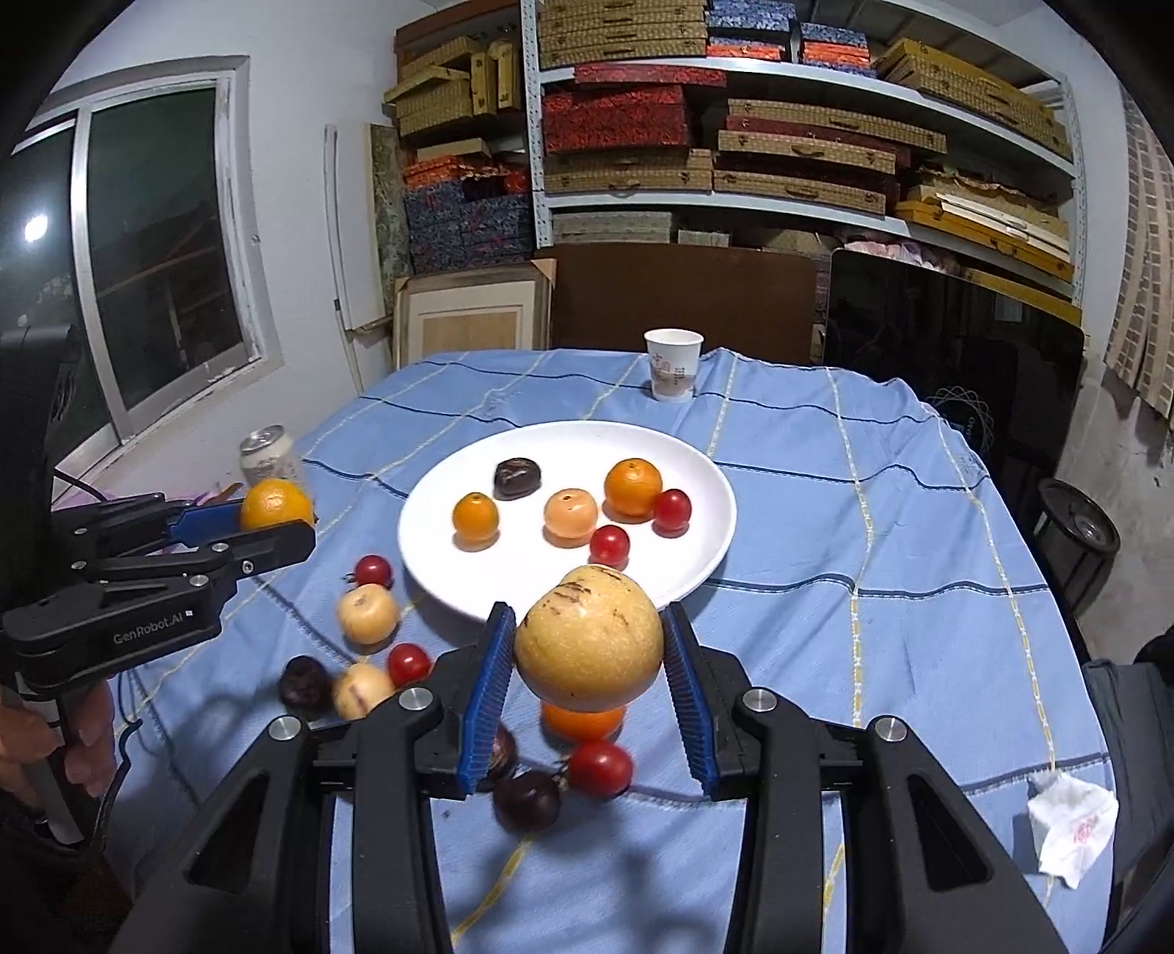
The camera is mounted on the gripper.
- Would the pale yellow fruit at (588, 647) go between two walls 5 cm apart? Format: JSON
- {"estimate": true}
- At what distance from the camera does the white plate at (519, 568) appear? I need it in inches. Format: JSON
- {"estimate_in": 12.7}
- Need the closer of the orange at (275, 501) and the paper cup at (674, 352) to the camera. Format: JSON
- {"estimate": "orange"}
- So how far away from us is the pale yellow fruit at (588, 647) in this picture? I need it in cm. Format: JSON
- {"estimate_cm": 10.1}
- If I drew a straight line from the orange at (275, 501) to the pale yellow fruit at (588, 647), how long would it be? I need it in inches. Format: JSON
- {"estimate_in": 5.9}
